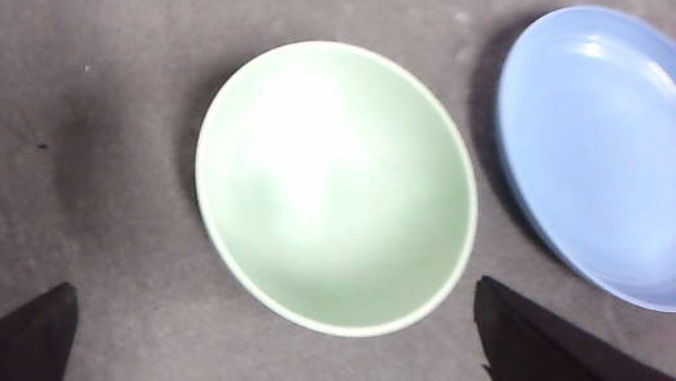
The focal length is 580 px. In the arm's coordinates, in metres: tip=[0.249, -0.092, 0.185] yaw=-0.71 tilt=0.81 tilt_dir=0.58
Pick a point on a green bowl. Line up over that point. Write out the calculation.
Green bowl: pixel (335, 179)
Going straight down, the gripper lands at: (185, 358)
Error right in the image: about 0.074 m
Error up in the image: about 0.092 m
Image right, in the arm's axes = (cos(yaw), sin(yaw)) = (cos(-0.71), sin(-0.71)) = (0.758, -0.652)
Image up, in the arm's axes = (-sin(yaw), cos(yaw)) = (0.652, 0.758)
Move = error right * image right + error up * image up = 0.074 * (0.758, -0.652) + 0.092 * (0.652, 0.758) = (0.116, 0.021) m
New position = tip + move = (0.249, -0.092) + (0.116, 0.021) = (0.365, -0.071) m
Length of the move = sqrt(0.116^2 + 0.021^2) = 0.118 m
Lined up already (within 0.02 m)? 0.118 >= 0.02, so no
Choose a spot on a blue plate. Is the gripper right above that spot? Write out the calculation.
Blue plate: pixel (587, 92)
Going straight down, the gripper lands at: (185, 358)
Error right in the image: about 0.259 m
Error up in the image: about 0.174 m
Image right, in the arm's axes = (cos(yaw), sin(yaw)) = (cos(-0.71), sin(-0.71)) = (0.758, -0.652)
Image up, in the arm's axes = (-sin(yaw), cos(yaw)) = (0.652, 0.758)
Move = error right * image right + error up * image up = 0.259 * (0.758, -0.652) + 0.174 * (0.652, 0.758) = (0.310, -0.037) m
New position = tip + move = (0.249, -0.092) + (0.310, -0.037) = (0.559, -0.129) m
Length of the move = sqrt(0.310^2 + (-0.037)^2) = 0.312 m
Lined up (within 0.02 m)? 0.312 >= 0.02, so no
